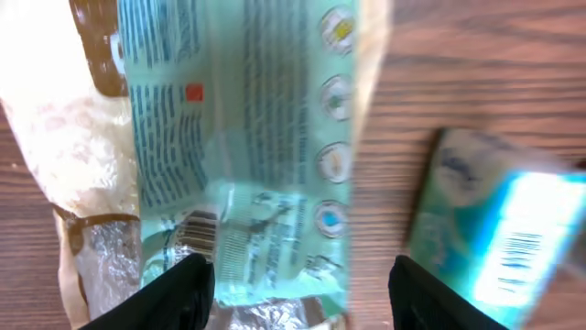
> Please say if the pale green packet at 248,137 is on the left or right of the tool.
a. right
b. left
b.
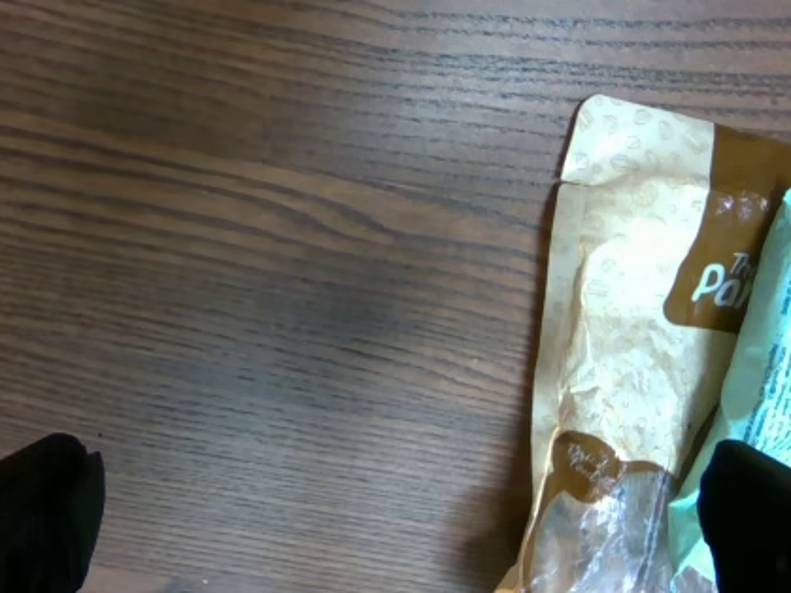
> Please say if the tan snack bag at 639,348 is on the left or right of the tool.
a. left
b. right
b.
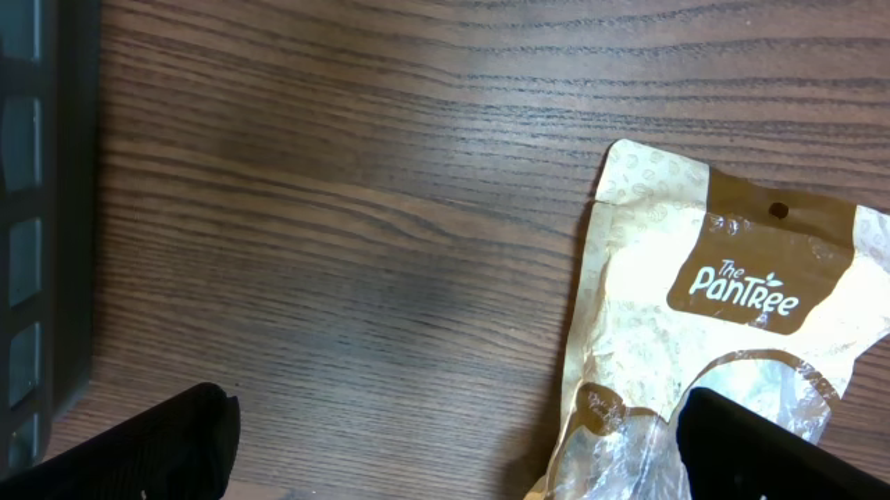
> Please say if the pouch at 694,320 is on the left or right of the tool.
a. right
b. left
a.
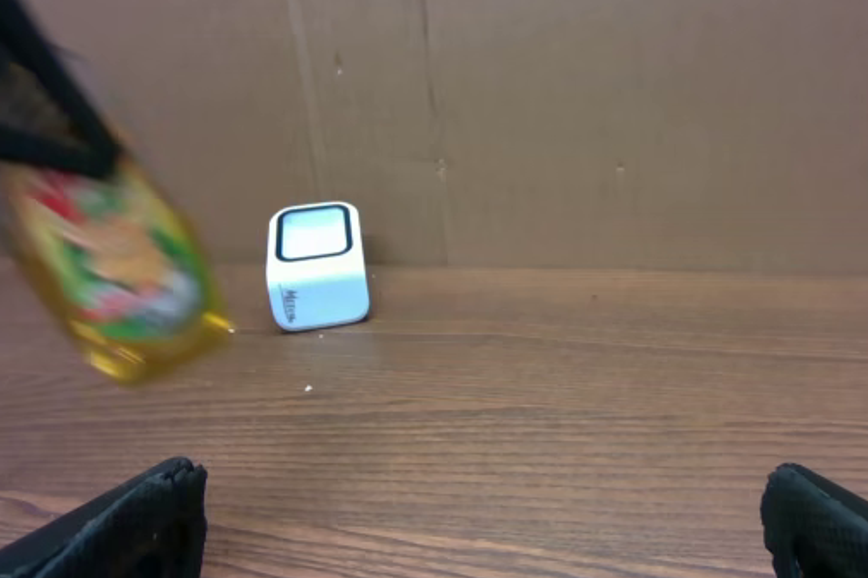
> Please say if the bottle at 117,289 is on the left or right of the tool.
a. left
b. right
a.
